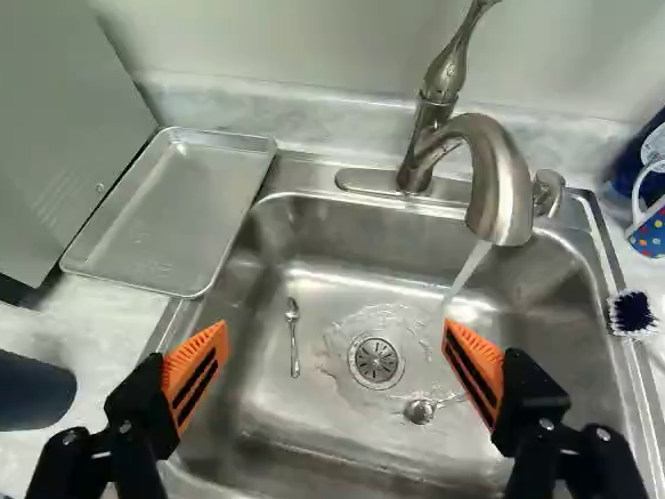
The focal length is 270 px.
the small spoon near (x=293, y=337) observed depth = 0.55 m
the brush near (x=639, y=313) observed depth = 0.32 m
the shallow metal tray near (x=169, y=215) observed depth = 0.46 m
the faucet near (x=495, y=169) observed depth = 0.22 m
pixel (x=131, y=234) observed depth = 0.44 m
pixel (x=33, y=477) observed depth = 0.08 m
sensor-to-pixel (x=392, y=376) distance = 0.52 m
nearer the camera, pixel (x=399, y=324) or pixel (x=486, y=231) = Pixel (x=486, y=231)
